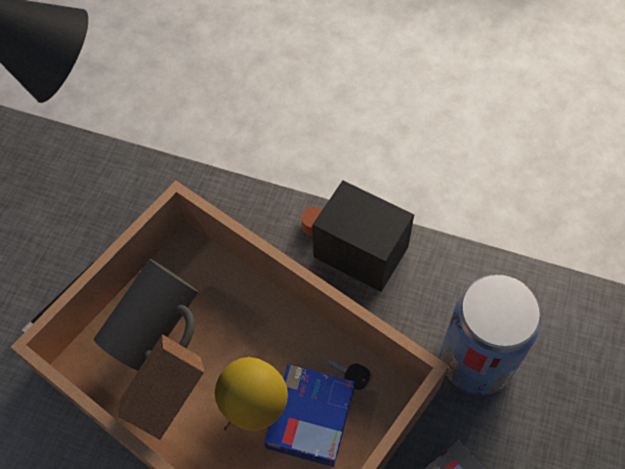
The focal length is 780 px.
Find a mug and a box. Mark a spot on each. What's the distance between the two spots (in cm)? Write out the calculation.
Mug: pixel (147, 316), depth ≈ 82.7 cm
Box: pixel (361, 234), depth ≈ 87.8 cm
Gap in the image plane ≈ 24.4 cm
Depth gap = 87.8 − 82.7 = 5.1 cm
Total distance = √(gap in the image plane² + depth gap²) = √(24.4² + 5.1²) = 24.9 cm
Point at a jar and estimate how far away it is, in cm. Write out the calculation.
Position in the image: (490, 333)
Opposite edges: (452, 319), (529, 350)
Size in pixels = √((529 − 452)² + (350 − 319)²) = 83 px
Physical size ≈ 7.9 cm
Depth = focal length × physical size / size in pixels = 780 × 7.9 / 83 = 74.2 cm
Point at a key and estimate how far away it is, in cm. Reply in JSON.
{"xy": [354, 373], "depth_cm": 87.9}
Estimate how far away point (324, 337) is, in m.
0.903
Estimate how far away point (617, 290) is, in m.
0.928
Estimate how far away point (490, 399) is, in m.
0.868
